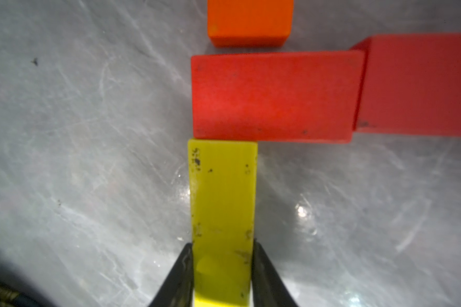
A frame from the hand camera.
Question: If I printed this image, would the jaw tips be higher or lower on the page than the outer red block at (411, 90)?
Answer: lower

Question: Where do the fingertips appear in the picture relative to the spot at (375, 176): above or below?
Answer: below

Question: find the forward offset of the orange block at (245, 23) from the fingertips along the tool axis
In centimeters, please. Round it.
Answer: approximately 1 centimeter

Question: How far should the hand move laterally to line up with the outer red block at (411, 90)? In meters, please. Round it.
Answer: right 0.06 meters

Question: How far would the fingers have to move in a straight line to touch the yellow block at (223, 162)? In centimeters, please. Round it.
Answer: approximately 5 centimeters

